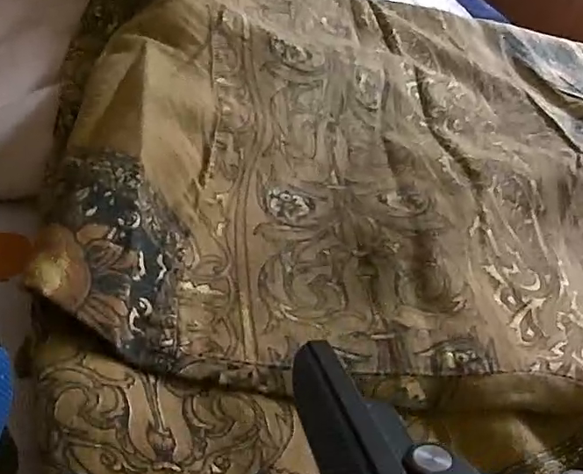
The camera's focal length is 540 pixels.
What distance separates the golden-brown patterned garment at (385, 226) from pixel (44, 255)? About 10.9 centimetres, straight-line.
Which of the two, the golden-brown patterned garment at (385, 226) or pixel (551, 240), is further from the camera? pixel (551, 240)
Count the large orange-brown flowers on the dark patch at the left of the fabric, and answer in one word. One
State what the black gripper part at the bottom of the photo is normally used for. It is normally used for grasping and holding objects.
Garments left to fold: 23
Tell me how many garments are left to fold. There are 23 garments left to fold.
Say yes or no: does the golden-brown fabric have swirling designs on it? Yes, the golden-brown fabric has swirling designs on it.
Camera-to-pixel (426, 77) range? Close to 26.5 centimetres.
